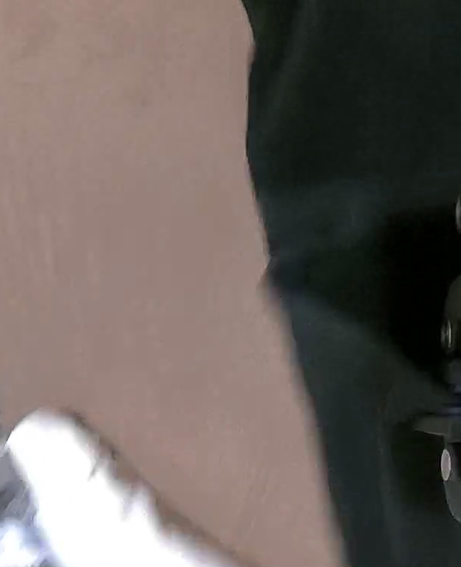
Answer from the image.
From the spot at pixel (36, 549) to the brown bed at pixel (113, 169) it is 92.3 centimeters.
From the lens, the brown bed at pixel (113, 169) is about 34.7 centimeters away.
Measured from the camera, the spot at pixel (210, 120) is 27.2 centimeters away.
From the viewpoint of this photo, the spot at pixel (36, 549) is 99.3 centimeters away.
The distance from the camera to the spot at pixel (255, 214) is 27.3 centimeters.
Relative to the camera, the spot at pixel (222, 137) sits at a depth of 26.9 centimeters.
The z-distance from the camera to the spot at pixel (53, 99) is 37.0 centimeters.
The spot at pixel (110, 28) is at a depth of 30.2 centimeters.
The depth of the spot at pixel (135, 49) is 29.2 centimeters.
